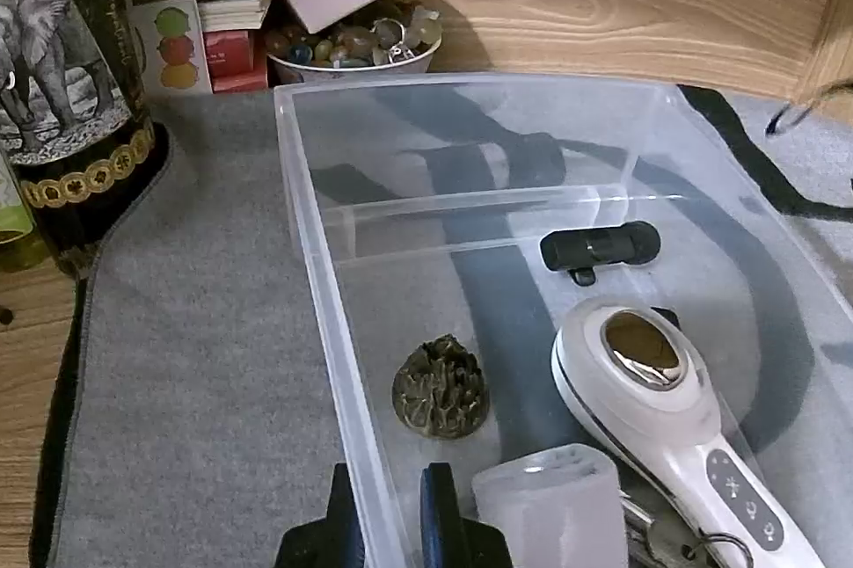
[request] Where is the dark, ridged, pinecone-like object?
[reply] It is inside the clear plastic bin.
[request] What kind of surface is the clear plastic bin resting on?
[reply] It is resting on a grey fabric mat.
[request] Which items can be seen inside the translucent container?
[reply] A small black cylindrical device, a dark ridged ornament, a white handheld device, a whitish rounded block and some keys.
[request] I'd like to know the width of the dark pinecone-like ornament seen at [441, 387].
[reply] 3.2 centimeters.
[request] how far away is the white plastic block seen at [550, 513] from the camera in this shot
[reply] 12.8 centimeters.
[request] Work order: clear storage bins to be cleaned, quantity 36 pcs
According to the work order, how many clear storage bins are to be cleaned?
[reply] The work order lists 36 pcs to be cleaned.
